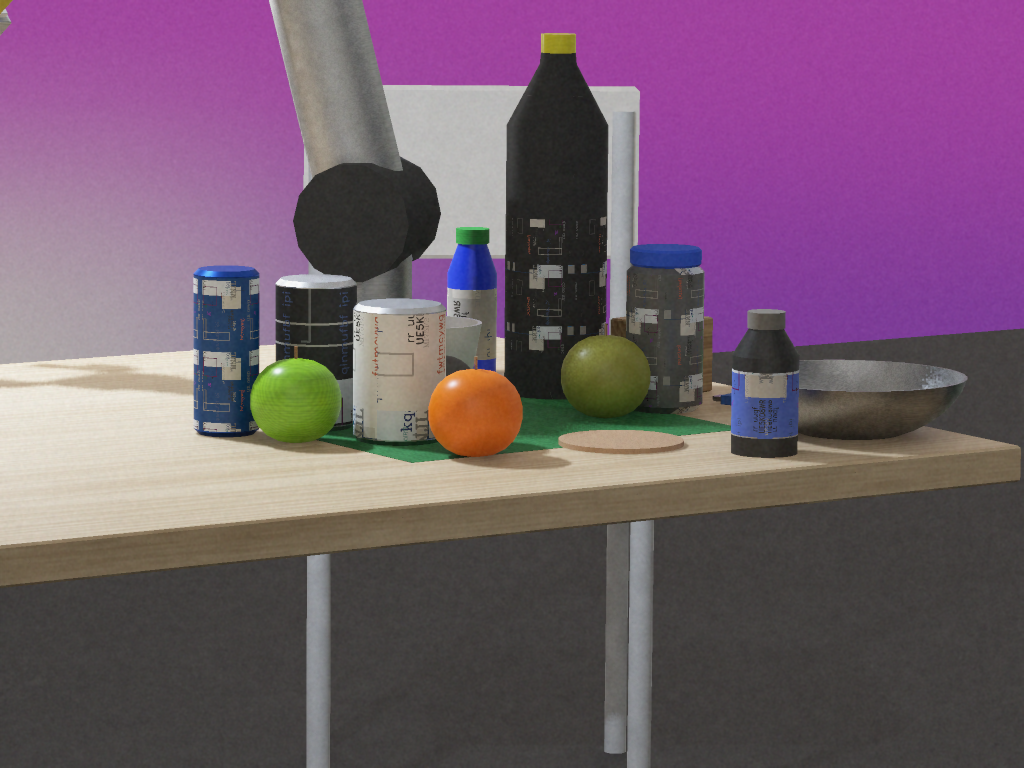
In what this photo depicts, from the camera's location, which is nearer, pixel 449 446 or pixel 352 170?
pixel 449 446

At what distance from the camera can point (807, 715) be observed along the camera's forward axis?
5461mm

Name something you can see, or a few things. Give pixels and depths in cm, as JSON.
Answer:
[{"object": "bowl", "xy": [872, 409], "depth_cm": 325.9}, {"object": "coaster", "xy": [621, 441], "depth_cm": 326.1}]

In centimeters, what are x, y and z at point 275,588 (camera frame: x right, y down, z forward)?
(-36.5, 31.5, 631.1)

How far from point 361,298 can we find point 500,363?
26.9 cm

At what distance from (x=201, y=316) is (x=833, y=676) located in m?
2.569

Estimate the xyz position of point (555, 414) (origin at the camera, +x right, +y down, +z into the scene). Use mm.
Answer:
(36, 26, 3430)

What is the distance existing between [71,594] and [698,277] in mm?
2964

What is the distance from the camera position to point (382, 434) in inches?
127.96

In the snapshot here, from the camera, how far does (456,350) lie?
11.168ft

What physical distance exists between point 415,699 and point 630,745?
74.2 cm

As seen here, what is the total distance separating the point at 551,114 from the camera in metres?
3.490

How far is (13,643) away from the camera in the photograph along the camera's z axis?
587.9 centimetres

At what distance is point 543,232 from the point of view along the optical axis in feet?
11.478

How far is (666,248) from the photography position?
11.279 ft

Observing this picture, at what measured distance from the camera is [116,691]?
18.266 ft

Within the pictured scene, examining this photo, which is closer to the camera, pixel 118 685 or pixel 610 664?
pixel 610 664

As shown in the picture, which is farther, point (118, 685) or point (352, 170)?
point (118, 685)
